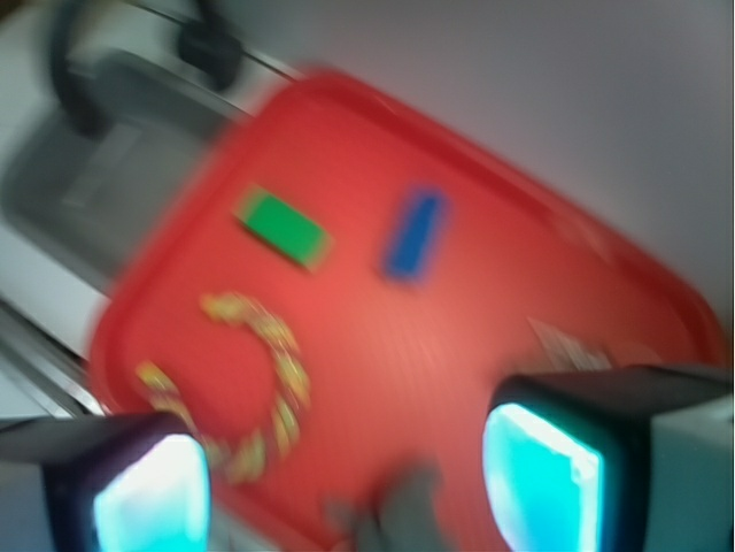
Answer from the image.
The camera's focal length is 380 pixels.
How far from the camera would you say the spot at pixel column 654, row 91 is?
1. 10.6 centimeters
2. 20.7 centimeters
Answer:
2
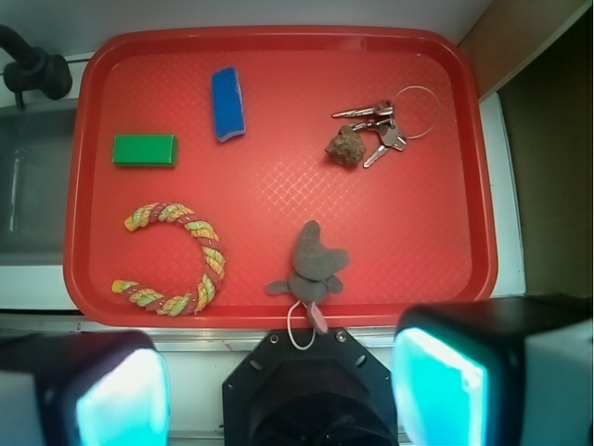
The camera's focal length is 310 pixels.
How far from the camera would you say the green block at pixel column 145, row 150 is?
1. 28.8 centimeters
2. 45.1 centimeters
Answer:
1
